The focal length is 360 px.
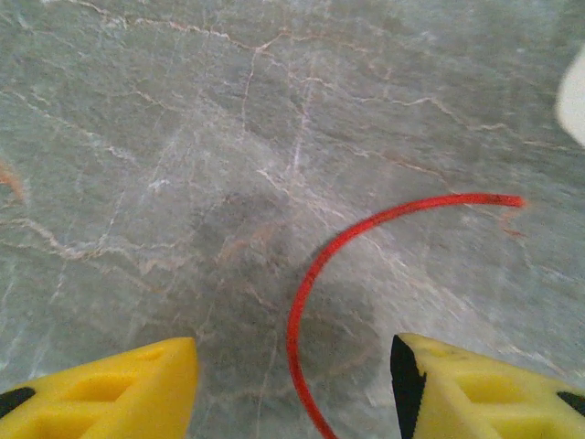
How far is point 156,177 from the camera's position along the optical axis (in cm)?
10.7

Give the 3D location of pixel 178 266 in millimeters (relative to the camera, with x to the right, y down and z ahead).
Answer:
(-33, 14, 108)

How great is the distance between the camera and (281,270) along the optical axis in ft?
0.365

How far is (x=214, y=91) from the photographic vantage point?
4.33 inches

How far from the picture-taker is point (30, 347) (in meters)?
0.102

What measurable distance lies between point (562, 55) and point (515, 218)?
6.0 cm

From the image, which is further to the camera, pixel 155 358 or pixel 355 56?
pixel 355 56

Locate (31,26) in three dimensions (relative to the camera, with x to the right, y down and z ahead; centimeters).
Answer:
(-7.5, -5.6, 10.4)

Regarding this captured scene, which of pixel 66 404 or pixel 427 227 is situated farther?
pixel 427 227

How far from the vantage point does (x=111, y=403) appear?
0.061 meters

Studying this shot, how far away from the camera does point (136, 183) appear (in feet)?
0.350

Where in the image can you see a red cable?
(315, 274)

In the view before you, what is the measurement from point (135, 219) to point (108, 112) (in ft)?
0.108

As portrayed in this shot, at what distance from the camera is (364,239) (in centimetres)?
11.5

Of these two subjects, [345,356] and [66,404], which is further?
[345,356]

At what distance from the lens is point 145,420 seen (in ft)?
0.215

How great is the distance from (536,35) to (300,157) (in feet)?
0.310

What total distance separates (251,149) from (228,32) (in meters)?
0.037
